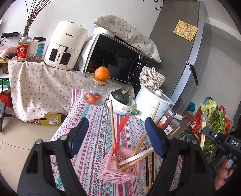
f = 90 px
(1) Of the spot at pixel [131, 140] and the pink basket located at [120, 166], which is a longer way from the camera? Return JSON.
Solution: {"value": "spot at pixel [131, 140]"}
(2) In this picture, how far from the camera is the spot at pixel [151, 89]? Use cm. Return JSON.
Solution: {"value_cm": 56.1}
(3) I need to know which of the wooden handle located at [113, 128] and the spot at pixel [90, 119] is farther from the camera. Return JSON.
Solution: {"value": "spot at pixel [90, 119]"}
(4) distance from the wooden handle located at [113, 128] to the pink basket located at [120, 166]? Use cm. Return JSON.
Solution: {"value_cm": 11.2}
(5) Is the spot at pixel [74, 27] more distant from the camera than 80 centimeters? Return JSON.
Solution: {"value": false}
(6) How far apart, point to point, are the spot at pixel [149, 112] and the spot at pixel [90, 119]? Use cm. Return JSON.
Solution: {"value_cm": 31.4}
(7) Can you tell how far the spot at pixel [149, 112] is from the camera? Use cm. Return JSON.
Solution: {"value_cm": 49.0}
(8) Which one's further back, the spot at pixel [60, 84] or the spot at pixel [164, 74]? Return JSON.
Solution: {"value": "spot at pixel [164, 74]"}
